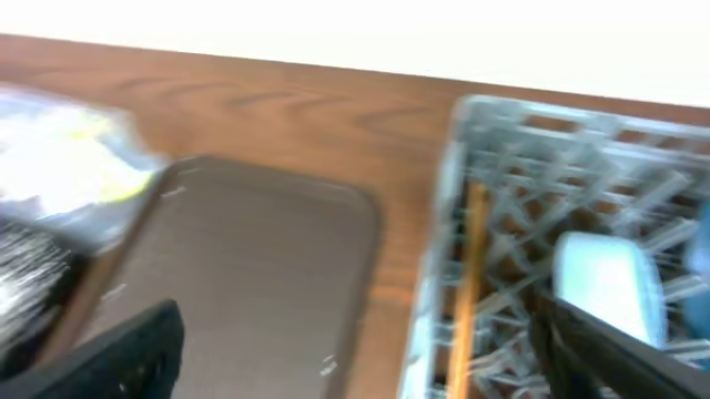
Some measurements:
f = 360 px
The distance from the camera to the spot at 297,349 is 375 millimetres.
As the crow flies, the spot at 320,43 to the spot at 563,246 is 423 millimetres.
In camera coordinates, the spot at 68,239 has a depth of 441 millimetres.
